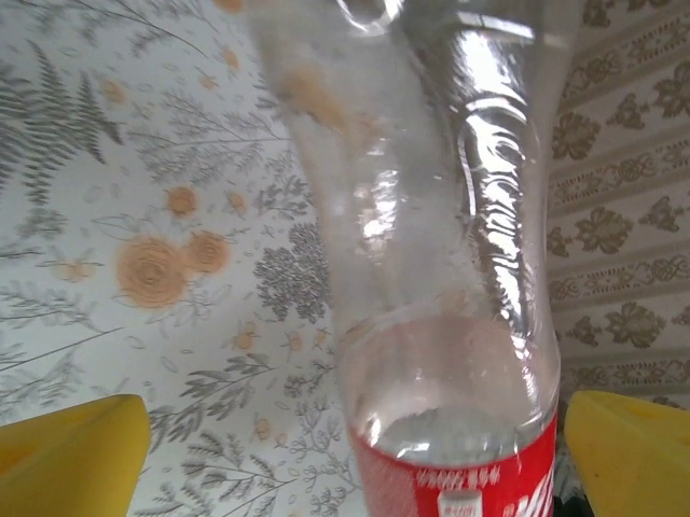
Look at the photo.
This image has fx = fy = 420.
What's the distance from my viewpoint to the point at (11, 151)?
a. 40cm
b. 22cm
Answer:
b
How do the point at (658, 282) and the point at (237, 176) compare, which is closer to the camera?
a. the point at (237, 176)
b. the point at (658, 282)
Answer:
a
the depth at the point at (661, 210)?
a. 118cm
b. 54cm
Answer:
b
What's the range from the camera to the point at (563, 367)?
a. 136cm
b. 65cm
c. 600cm
d. 286cm
Answer:
b
Please report the distance between the lens and the point at (621, 220).
a. 57cm
b. 91cm
c. 35cm
d. 22cm
Answer:
a
Judging from the image, how far is the point at (661, 210) from the point at (658, 282)?
a. 18cm
b. 36cm
c. 10cm
d. 5cm
Answer:
c
Find the depth of the point at (568, 64).
a. 121cm
b. 546cm
c. 257cm
d. 57cm
Answer:
d
What is the direct line distance between the point at (237, 176) and the point at (621, 220)?
a. 52cm
b. 83cm
Answer:
a
